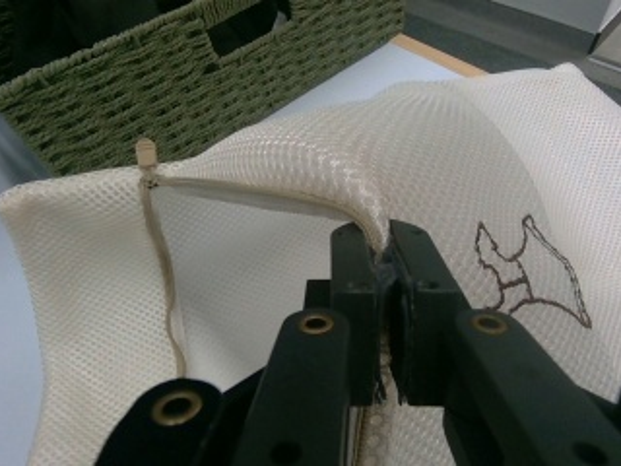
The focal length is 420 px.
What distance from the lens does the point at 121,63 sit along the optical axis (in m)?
0.289

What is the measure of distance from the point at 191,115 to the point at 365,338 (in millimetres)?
306

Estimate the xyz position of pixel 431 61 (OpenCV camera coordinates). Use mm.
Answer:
(124, -175, 420)

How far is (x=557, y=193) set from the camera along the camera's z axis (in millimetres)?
271

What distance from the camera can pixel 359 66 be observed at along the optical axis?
1.387 ft

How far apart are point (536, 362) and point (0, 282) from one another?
377mm

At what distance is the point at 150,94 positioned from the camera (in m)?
0.312

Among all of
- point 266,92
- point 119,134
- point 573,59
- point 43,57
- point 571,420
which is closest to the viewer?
point 571,420

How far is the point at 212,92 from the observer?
1.117 feet

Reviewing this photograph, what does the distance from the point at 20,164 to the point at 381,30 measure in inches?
14.37

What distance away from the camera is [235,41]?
34.3 centimetres

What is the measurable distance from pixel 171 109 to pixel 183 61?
37 millimetres

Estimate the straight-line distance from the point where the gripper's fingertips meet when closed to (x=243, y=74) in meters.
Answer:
0.282

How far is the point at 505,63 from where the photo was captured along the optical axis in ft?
4.343

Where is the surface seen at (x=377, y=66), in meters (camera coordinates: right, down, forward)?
(0.068, -0.168, 0.421)

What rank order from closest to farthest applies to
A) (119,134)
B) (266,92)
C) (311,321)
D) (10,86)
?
(311,321), (10,86), (119,134), (266,92)

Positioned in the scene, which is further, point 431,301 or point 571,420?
point 431,301

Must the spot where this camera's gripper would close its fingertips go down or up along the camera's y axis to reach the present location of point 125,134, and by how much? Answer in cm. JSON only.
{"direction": "up", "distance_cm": 7.8}

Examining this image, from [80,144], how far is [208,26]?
0.123m

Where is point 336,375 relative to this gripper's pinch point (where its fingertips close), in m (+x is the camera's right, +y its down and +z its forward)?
(-0.013, 0.014, -0.052)

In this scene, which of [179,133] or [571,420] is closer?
[571,420]

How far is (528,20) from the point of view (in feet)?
4.288

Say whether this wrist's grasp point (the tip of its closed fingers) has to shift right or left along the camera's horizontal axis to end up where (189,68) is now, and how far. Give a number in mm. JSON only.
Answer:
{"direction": "left", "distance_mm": 106}

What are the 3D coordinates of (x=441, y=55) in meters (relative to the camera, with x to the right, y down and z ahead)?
(0.135, -0.183, 0.425)

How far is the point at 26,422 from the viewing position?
0.266m

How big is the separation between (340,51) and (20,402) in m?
0.370
